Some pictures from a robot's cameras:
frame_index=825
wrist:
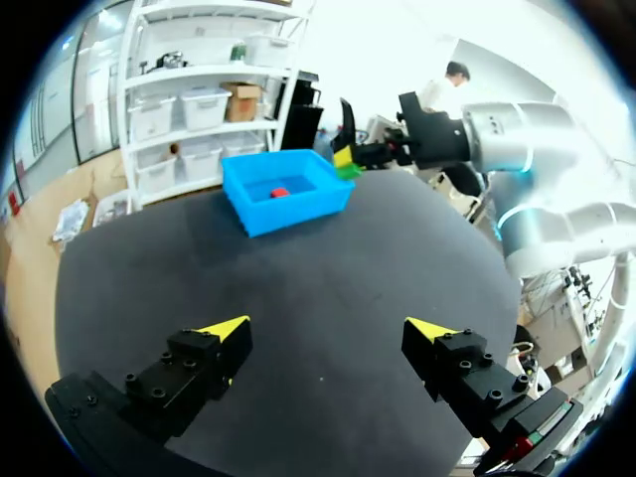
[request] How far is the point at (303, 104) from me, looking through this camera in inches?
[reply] 58 in
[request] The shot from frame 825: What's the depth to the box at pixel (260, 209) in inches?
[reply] 12 in
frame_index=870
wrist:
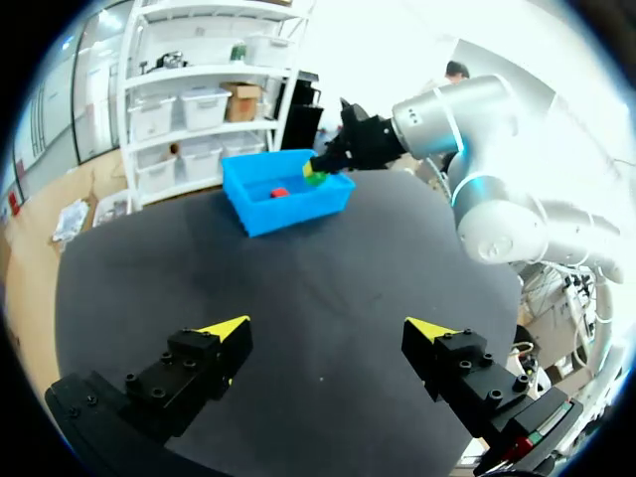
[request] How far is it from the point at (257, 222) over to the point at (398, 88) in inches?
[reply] 113 in
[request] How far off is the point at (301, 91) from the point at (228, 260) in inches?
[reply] 69 in
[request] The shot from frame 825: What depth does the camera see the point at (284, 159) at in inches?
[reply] 18 in
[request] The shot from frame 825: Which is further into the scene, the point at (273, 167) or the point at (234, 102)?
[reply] the point at (234, 102)
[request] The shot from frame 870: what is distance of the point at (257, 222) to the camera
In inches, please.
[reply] 13 in
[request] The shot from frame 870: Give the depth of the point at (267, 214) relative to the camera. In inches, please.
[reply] 13 in
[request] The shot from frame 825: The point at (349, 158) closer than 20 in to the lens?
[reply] yes
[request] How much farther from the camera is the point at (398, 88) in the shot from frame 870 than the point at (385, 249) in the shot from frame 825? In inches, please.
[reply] 66 in
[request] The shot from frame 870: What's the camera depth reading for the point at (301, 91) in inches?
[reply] 56 in
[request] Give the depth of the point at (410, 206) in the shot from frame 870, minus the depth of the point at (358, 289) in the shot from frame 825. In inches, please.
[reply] 11 in
